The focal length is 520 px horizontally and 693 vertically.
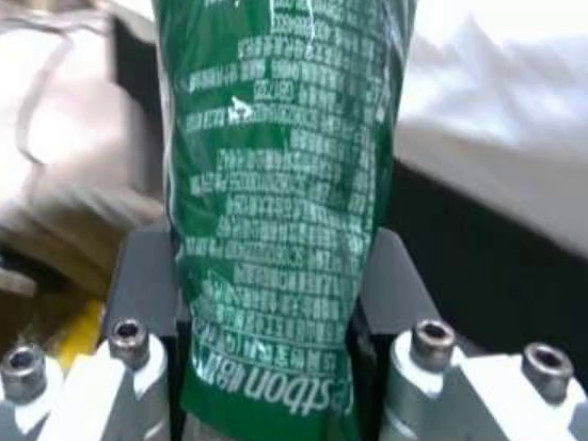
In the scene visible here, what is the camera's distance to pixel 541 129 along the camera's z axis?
35.0 centimetres

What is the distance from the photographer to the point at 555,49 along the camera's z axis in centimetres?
32.2

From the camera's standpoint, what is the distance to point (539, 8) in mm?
335

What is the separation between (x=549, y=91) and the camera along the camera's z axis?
0.336m

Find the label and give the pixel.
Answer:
[282, 176]

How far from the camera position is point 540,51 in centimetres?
32.7

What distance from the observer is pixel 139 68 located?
77.4cm

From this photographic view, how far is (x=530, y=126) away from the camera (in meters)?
0.353

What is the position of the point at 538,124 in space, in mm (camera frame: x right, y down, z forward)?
(150, -45, 350)

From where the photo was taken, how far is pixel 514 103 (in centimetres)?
34.9
